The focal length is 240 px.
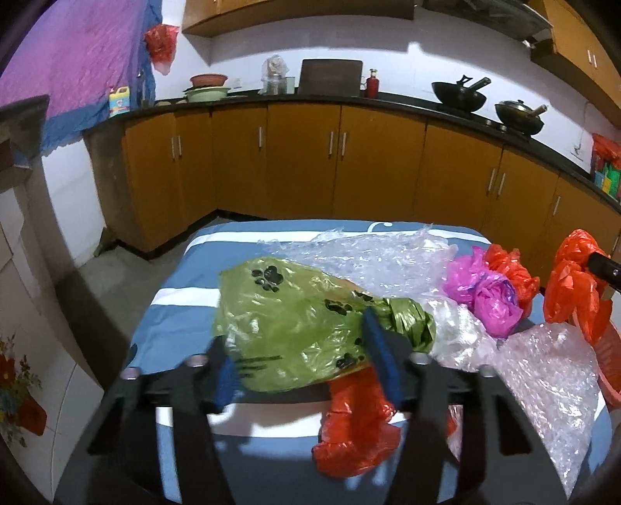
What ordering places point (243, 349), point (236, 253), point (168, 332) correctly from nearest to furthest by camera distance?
point (243, 349), point (168, 332), point (236, 253)

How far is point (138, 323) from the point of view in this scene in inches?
30.02

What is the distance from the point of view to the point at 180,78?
1268 mm

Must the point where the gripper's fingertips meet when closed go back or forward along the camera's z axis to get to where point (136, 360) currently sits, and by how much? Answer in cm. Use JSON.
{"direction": "forward", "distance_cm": 3.0}

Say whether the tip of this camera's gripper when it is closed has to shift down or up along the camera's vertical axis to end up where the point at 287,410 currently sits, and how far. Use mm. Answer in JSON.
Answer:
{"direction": "down", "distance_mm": 80}

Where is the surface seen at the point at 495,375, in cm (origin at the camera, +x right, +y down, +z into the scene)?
(6.5, 4.3, 5.6)

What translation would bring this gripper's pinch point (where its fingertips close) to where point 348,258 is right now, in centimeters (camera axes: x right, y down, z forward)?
(3.5, -2.9, 8.2)

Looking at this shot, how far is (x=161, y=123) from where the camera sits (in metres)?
0.841

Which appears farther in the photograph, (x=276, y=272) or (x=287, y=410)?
(x=287, y=410)

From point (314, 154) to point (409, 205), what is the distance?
1.635 ft

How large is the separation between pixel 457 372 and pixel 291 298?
0.076 metres

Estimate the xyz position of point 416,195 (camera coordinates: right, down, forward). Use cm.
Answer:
(47.6, -25.5, 98.2)

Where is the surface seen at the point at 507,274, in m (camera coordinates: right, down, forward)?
(0.233, 0.027, 0.211)

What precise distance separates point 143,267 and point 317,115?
1.155 meters

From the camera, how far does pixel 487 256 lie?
0.252 metres

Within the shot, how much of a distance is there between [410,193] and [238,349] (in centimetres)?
106.3

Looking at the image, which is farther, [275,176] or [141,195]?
[275,176]

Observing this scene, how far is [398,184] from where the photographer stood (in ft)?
3.242

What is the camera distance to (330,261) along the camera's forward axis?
212 mm

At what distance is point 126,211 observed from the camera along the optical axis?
0.940 metres

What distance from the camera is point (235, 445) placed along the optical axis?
4.66 inches

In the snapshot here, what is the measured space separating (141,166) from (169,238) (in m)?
0.438

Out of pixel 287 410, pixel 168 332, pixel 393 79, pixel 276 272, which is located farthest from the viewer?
pixel 393 79

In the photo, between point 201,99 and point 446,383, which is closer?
point 446,383

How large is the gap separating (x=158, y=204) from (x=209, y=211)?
1.288ft

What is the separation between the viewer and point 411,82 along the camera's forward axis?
1.114 m

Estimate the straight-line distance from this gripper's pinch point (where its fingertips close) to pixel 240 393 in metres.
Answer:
0.094
